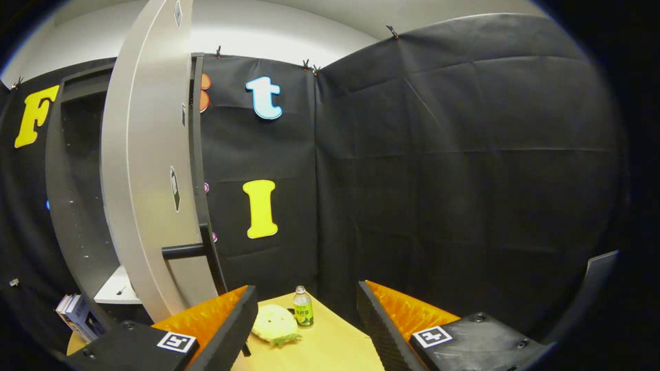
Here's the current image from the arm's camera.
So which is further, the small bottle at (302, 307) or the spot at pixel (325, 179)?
The spot at pixel (325, 179).

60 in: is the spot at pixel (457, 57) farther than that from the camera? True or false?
False.

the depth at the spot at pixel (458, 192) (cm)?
Approx. 70 cm.

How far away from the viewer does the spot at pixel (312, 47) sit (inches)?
Approx. 50 in.

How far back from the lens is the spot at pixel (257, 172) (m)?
Approx. 1.01 m.

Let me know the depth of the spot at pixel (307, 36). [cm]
Approx. 127 cm.

